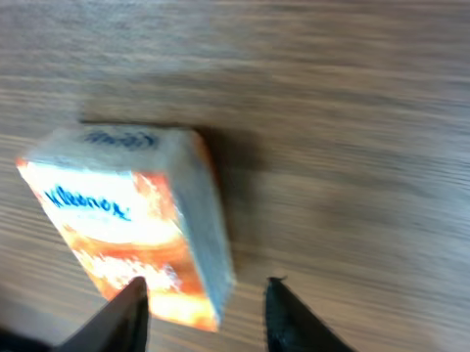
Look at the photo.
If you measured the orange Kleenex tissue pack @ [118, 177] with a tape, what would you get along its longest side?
8.2 cm
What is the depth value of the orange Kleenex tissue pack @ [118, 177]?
8.0 cm
